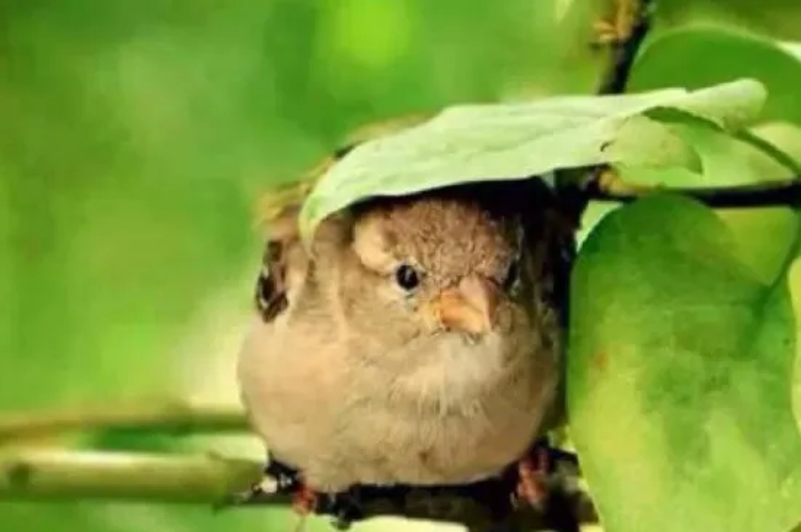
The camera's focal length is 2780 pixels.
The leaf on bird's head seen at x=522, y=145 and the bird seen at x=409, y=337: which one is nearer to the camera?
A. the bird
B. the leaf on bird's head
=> B
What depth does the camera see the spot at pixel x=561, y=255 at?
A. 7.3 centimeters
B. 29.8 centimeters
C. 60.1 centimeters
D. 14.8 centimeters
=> C
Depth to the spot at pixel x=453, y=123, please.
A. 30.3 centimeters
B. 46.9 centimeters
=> B
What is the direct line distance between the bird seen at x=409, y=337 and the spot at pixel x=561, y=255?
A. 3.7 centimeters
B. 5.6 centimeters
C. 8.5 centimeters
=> A
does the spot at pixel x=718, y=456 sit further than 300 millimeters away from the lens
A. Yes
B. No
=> A
